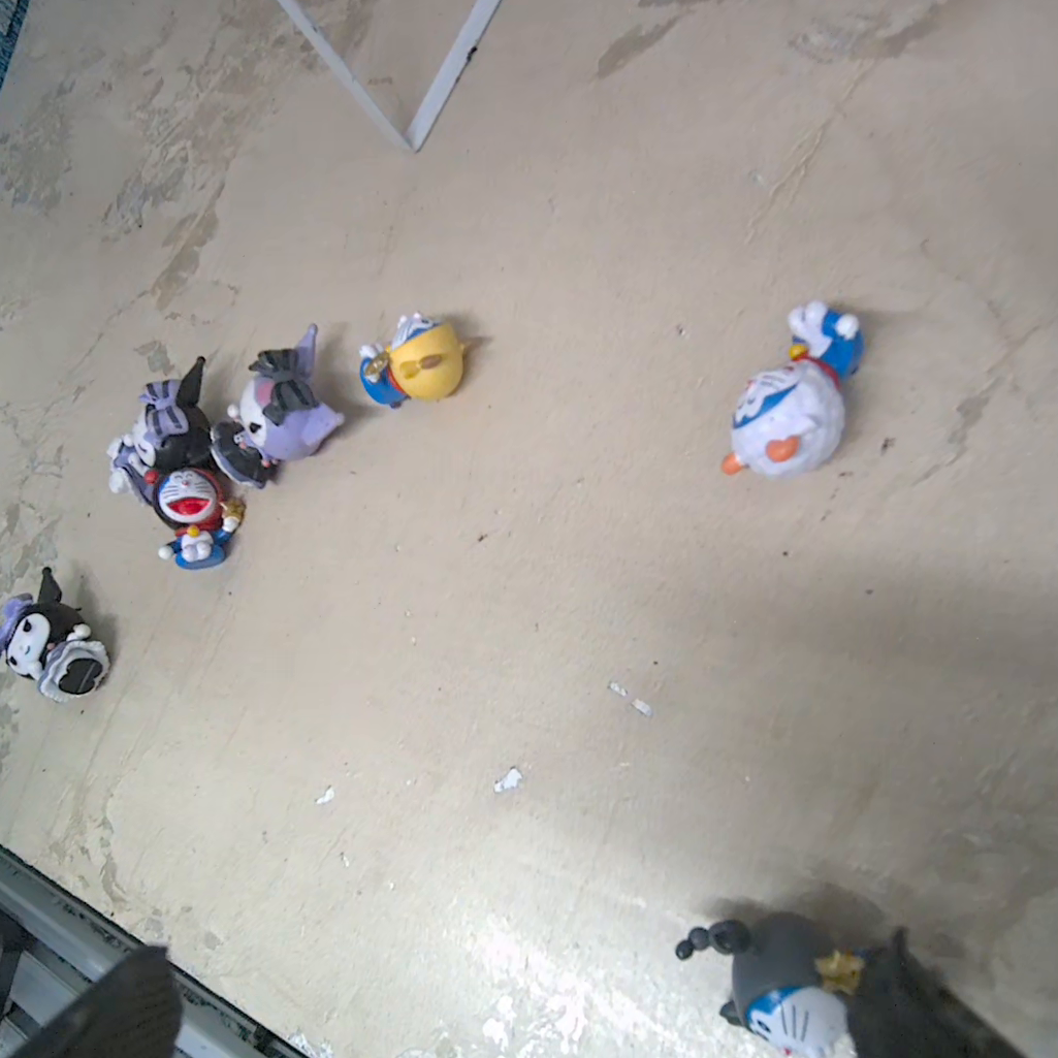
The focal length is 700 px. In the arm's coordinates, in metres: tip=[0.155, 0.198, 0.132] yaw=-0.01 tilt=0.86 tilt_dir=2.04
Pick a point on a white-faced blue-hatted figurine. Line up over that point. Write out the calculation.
White-faced blue-hatted figurine: at (787, 438)
Where the gripper would land: (717, 896)
Error right in the picture ~ 0.035 m
Error up in the picture ~ 0.110 m
Picture right, in the arm's axes = (cos(yaw), sin(yaw)) = (cos(-0.01), sin(-0.01)) = (1.000, -0.010)
Picture up, in the arm's axes = (-sin(yaw), cos(yaw)) = (0.010, 1.000)
Move = error right * picture right + error up * picture up = 0.035 * (1.000, -0.010) + 0.110 * (0.010, 1.000) = (0.036, 0.110) m
New position = tip + move = (0.155, 0.198) + (0.036, 0.110) = (0.191, 0.308) m
Distance to move = sqrt(0.036**2 + 0.110**2) = 0.116 m
Lined up to begin with (within 0.02 m)? 0.116 >= 0.02, so no
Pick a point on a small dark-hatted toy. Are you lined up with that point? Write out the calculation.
Small dark-hatted toy: at (42, 644)
Where the gripper would land: (717, 896)
Error right in the picture ~ -0.306 m
Error up in the picture ~ 0.096 m
Picture right, in the arm's axes = (cos(yaw), sin(yaw)) = (cos(-0.01), sin(-0.01)) = (1.000, -0.010)
Picture up, in the arm's axes = (-sin(yaw), cos(yaw)) = (0.010, 1.000)
Move = error right * picture right + error up * picture up = -0.306 * (1.000, -0.010) + 0.096 * (0.010, 1.000) = (-0.305, 0.099) m
New position = tip + move = (0.155, 0.198) + (-0.305, 0.099) = (-0.150, 0.297) m
Distance to move = sqrt((-0.305)**2 + 0.099**2) = 0.321 m
Lined up (within 0.02 m)? 0.321 >= 0.02, so no
